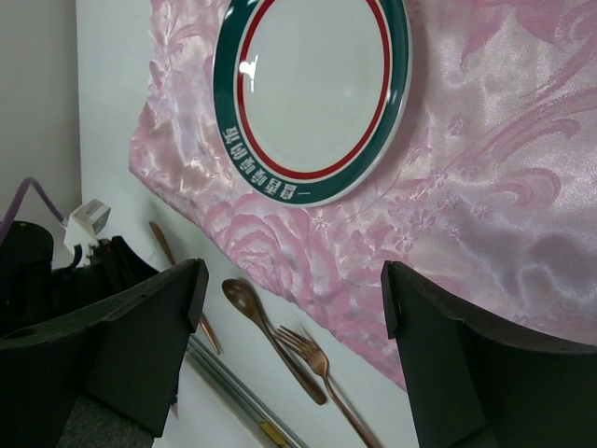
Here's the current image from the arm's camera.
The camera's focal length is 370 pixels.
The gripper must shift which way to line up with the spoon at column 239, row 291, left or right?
Left
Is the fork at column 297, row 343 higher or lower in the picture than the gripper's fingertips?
Lower
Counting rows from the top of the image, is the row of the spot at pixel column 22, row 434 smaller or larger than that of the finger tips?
Larger
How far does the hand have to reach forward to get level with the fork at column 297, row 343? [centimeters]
5.6 centimeters
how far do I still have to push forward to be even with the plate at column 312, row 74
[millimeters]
197 millimeters
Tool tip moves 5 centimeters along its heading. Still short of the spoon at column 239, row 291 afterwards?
Yes
